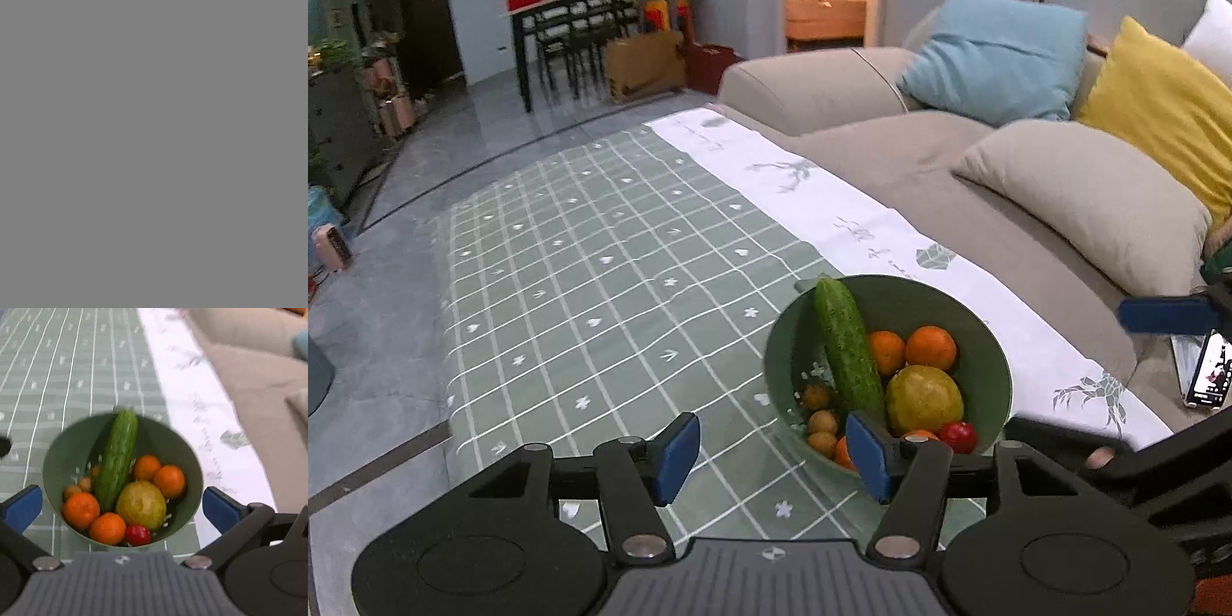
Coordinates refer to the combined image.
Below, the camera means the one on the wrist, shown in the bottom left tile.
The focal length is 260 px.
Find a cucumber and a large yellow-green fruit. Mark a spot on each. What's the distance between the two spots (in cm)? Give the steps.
Cucumber: at (117, 458), depth ≈ 33.6 cm
Large yellow-green fruit: at (142, 505), depth ≈ 29.5 cm
Difference across the image ≈ 5.9 cm
Depth difference = 33.6 - 29.5 = 4.1 cm
Straight-line distance = √(difference across the image² + depth difference²) = √(5.9² + 4.1²) = 7.2 cm
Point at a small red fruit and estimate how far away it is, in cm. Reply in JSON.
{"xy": [138, 534], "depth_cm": 27.2}
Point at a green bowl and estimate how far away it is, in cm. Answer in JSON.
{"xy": [182, 451], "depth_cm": 34.6}
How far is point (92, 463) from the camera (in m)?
0.395
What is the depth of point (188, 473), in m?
0.333
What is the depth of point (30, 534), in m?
0.310
